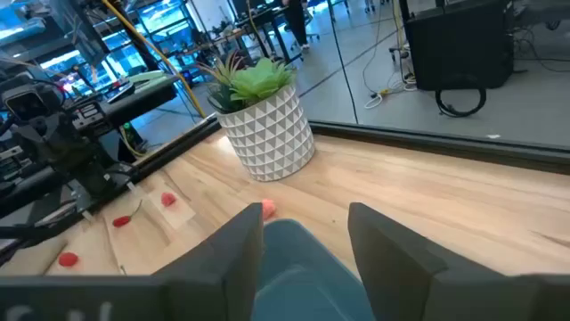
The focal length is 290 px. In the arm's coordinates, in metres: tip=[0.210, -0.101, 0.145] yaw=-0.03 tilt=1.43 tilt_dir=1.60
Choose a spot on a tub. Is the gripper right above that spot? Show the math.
Tub: pixel (298, 268)
Spot straight below the gripper: below the image
Gap right in the image ≈ -0.062 m
Gap up in the image ≈ 0.115 m
Image right, in the arm's axes = (cos(yaw), sin(yaw)) = (cos(-0.03), sin(-0.03)) = (1.000, -0.030)
Image up, in the arm's axes = (-sin(yaw), cos(yaw)) = (0.030, 1.000)
Move = gap right · image right + gap up · image up = -0.062 · (1.000, -0.030) + 0.115 · (0.030, 1.000) = (-0.059, 0.117) m
Target = tip + move = (0.210, -0.101) + (-0.059, 0.117) = (0.151, 0.016) m
Distance to move = √((-0.059)² + 0.117²) = 0.131 m
Lined up (within 0.02 m)? 0.131 ≥ 0.02, so no
